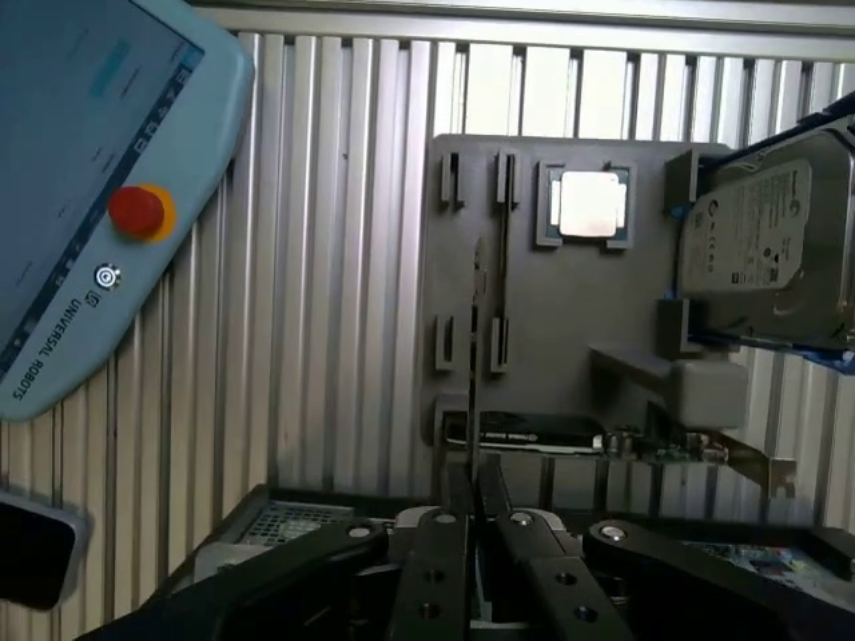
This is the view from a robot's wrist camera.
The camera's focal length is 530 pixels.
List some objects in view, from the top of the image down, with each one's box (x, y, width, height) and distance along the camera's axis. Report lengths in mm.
1. silver CPU processor: [677, 118, 178, 233]; 265 mm
2. black smartphone: [0, 491, 86, 119]; 377 mm

